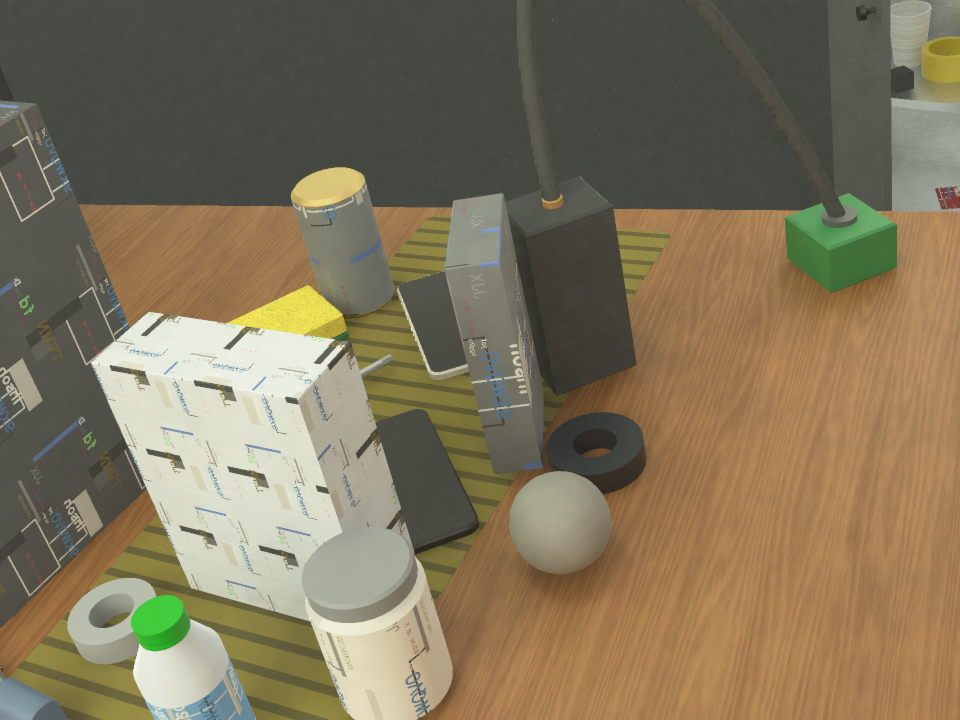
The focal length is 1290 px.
Camera-to-box at (248, 449) range? Reply in plain English. Along the camera's viewing axis, the box at (248, 449) is 770mm out.
In three-dimensional space, how far apart are the point at (367, 326) and the can at (343, 241)? Reply in plain English. The Euclidean distance from the point at (367, 326) to the can at (343, 241) measures 82mm.
Tell me the distance from the camera to the can at (343, 241). Reply in plain English. Relative to the camera, the can at (343, 241) sits at a depth of 1111mm.
please estimate depth for the point at (625, 233)
Reply in plain English. The estimated depth of the point at (625, 233) from the camera is 1190mm.
What's the distance from my viewpoint to the point at (19, 401)? Reply in plain English. The depth of the point at (19, 401) is 892mm.
Distance of the box at (248, 449) relative to the bottle at (184, 666)? Reply in plain English. The 3D distance between the bottle at (184, 666) and the box at (248, 449) comes to 132mm.
What's the distance from my viewpoint to the bottle at (184, 666)? Reply in plain English. The z-distance from the camera to the bottle at (184, 666) is 715mm.
